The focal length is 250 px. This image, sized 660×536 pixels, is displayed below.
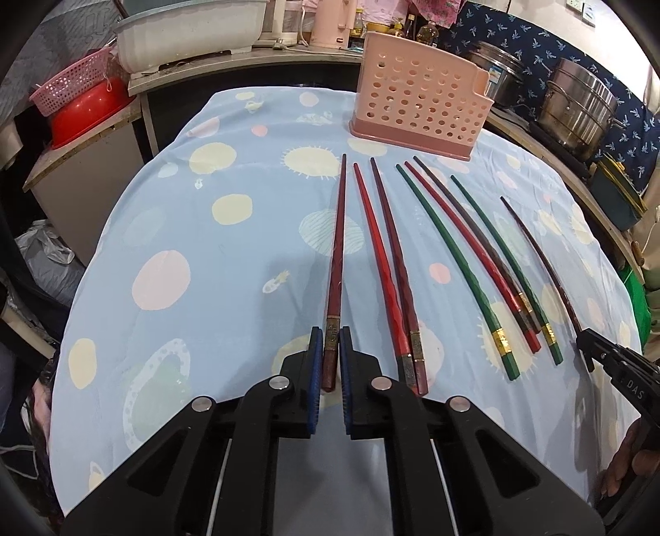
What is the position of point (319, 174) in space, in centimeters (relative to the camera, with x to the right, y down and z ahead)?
(-1.0, -8.9, 23.2)

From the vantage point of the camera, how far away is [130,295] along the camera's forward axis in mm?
131

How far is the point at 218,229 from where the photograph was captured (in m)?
0.175

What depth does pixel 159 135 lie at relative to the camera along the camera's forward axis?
1.484ft

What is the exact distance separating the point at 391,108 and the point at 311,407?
12.73 inches

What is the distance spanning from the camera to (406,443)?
0.046m

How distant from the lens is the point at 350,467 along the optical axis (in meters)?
0.098

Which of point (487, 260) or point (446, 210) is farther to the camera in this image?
point (446, 210)

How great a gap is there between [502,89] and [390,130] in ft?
2.817

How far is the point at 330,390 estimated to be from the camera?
0.394 ft

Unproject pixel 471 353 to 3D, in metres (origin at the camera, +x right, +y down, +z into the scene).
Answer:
(0.094, 0.058, 0.145)

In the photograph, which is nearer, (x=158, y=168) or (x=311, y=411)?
(x=311, y=411)

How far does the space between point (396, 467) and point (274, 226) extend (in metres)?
0.171

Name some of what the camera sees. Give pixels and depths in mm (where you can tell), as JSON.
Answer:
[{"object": "grey dish tub", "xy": [185, 29]}, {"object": "blue spotted tablecloth", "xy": [173, 230], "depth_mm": 169}]

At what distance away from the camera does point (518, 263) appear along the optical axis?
204 millimetres

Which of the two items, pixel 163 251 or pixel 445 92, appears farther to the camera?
pixel 445 92

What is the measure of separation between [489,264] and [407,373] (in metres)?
0.129

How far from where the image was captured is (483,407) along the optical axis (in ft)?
0.399
